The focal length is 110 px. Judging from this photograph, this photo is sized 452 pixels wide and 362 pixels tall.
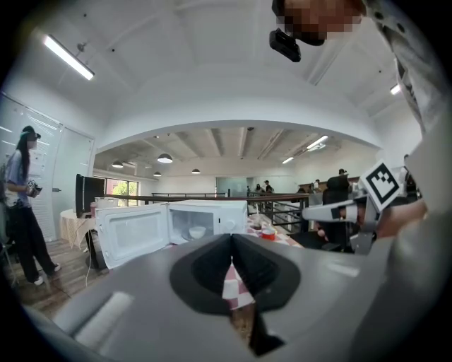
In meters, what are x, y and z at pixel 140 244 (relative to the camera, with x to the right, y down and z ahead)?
(-0.404, 0.301, 0.375)

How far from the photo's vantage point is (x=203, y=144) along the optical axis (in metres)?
5.218

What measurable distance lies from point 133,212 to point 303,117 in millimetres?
2327

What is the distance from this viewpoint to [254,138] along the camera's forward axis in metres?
4.636

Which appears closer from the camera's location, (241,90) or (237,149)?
(241,90)

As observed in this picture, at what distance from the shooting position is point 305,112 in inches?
55.77

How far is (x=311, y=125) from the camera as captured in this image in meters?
1.395

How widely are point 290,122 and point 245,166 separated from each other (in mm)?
4088

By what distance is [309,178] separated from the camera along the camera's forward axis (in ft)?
15.568

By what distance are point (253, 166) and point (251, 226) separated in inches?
193.27

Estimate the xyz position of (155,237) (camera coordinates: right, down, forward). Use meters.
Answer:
(-0.375, 0.301, 0.455)

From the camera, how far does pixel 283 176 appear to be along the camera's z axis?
5.366 meters

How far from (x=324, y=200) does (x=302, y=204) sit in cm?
42.9

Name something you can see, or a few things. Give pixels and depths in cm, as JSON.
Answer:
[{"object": "bowl", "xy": [198, 232], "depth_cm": 55.1}]

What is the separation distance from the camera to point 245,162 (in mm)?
5516

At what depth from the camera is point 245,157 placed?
18.153 ft

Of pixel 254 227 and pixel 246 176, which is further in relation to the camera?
pixel 246 176
